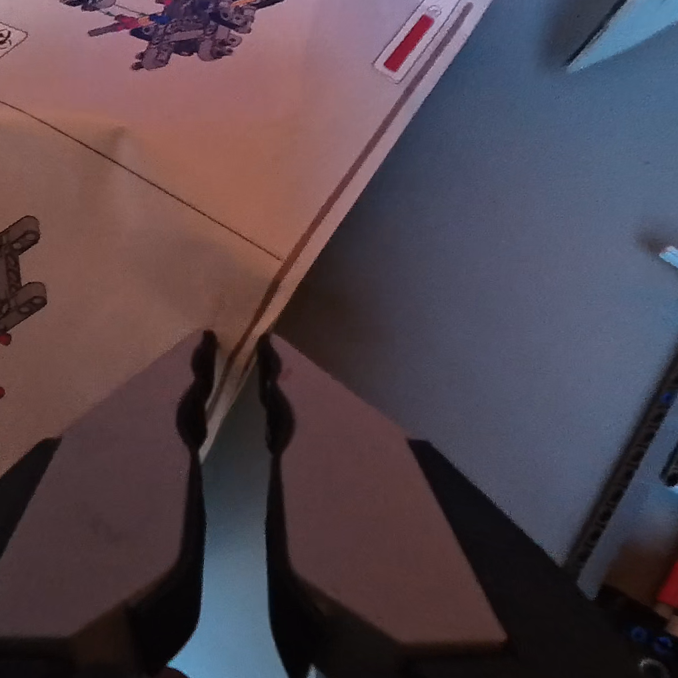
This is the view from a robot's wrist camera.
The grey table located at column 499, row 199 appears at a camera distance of 0.219 m.
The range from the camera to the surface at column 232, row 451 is 0.177 m.
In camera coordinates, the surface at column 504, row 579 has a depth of 0.074 m.
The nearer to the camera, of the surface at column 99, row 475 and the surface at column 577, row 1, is the surface at column 99, row 475.
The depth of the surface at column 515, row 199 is 0.221 m.
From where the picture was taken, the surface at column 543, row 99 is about 0.230 m away.
